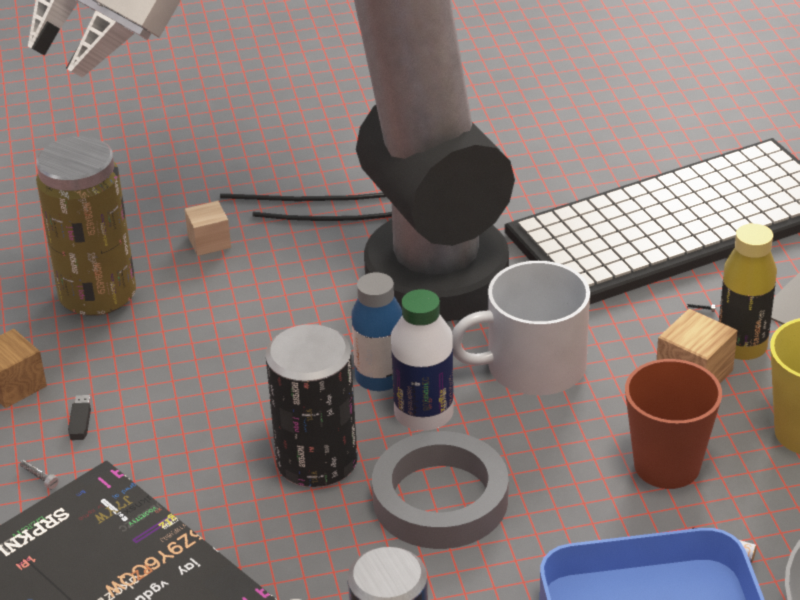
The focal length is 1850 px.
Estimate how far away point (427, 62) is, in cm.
148.9
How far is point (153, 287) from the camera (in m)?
1.689
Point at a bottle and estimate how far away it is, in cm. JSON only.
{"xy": [422, 363], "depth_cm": 148.2}
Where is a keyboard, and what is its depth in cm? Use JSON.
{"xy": [667, 219], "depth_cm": 171.7}
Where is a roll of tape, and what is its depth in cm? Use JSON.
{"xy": [440, 523], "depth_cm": 141.2}
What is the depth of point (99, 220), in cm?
159.3
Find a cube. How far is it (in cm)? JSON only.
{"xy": [207, 228], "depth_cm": 170.8}
